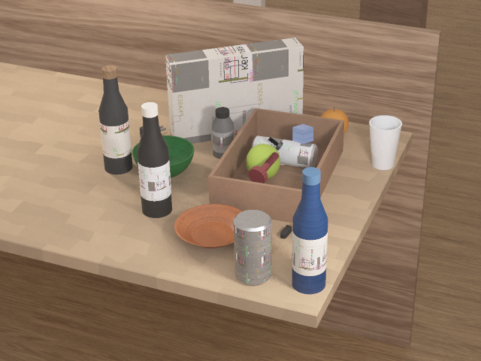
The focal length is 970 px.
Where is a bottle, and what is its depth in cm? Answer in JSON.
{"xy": [153, 166], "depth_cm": 184.4}
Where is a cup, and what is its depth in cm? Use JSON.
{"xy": [384, 141], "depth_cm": 200.1}
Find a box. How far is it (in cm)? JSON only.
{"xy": [232, 84], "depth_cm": 210.7}
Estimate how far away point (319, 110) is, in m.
2.430
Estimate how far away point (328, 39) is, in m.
2.323
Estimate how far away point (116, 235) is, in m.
1.859
